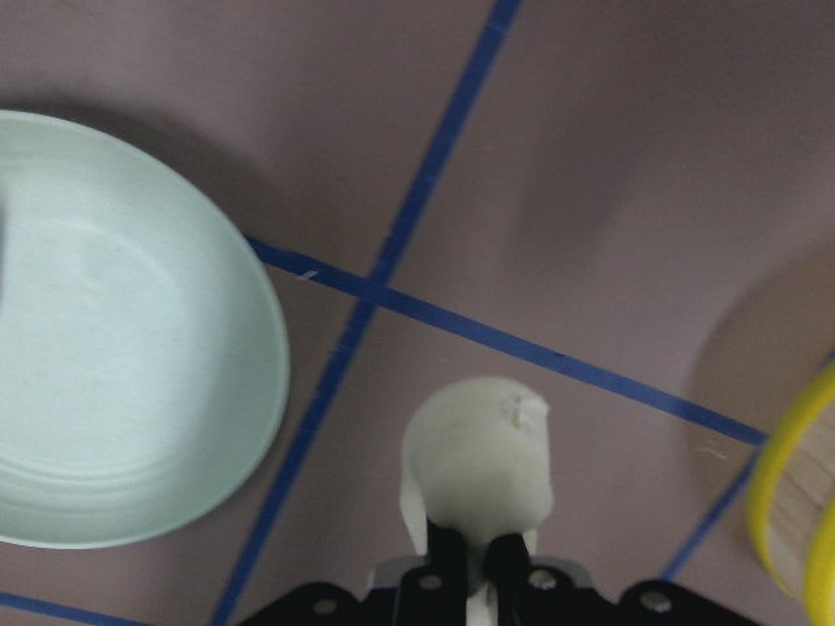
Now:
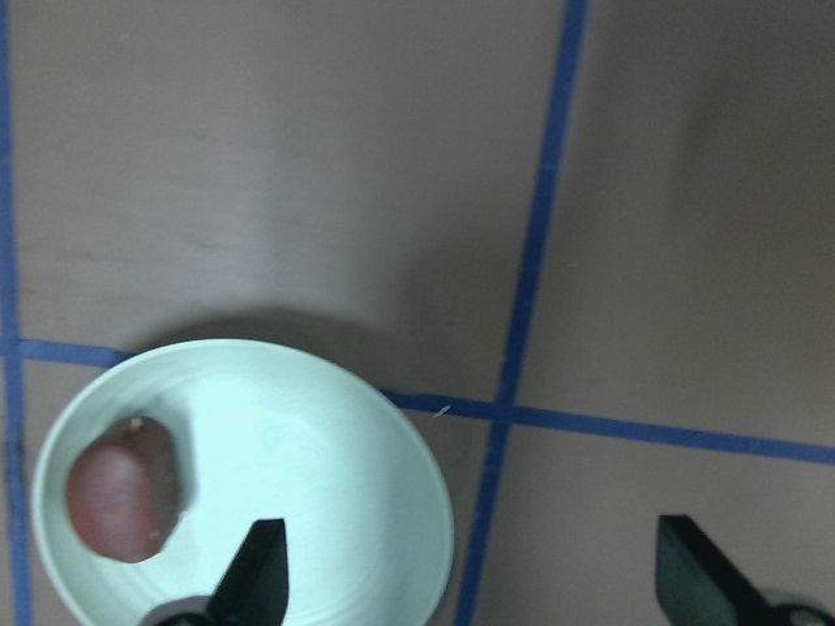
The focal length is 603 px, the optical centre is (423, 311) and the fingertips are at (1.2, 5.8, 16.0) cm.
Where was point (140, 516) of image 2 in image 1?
out of view
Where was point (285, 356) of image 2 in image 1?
[137, 163]
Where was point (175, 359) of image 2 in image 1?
[1, 133]
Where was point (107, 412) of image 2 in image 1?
out of view
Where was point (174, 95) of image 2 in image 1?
out of view
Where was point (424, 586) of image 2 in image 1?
[240, 456]
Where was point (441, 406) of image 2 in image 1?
[308, 269]
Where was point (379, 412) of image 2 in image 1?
[235, 259]
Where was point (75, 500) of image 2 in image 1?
out of view
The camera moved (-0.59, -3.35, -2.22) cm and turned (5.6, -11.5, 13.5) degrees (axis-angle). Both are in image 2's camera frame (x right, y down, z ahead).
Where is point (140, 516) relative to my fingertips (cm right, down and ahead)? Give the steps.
Same point in image 1: out of view, so can't triangulate
Depth ≈ 27.3 cm
Right of the camera = (x − centre x) × depth / focal length = (140 − 423) × 27.3 / 603 = -12.8 cm
Down from the camera = (y − centre y) × depth / focal length = (516 − 311) × 27.3 / 603 = 9.3 cm
From the fingertips = (right, down, depth) − fingertips = (-12.8, 9.3, 27.3) − (1.2, 5.8, 16.0) = (-14.0, 3.5, 11.3) cm
Between the fingers? no
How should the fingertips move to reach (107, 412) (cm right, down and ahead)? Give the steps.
Same point in image 1: out of view, so can't triangulate
Depth ≈ 28.9 cm
Right of the camera = (x − centre x) × depth / focal length = (107 − 423) × 28.9 / 603 = -15.1 cm
Down from the camera = (y − centre y) × depth / focal length = (412 − 311) × 28.9 / 603 = 4.8 cm
From the fingertips = (right, down, depth) − fingertips = (-15.1, 4.8, 28.9) − (1.2, 5.8, 16.0) = (-16.3, -1.0, 12.9) cm
Between the fingers? no
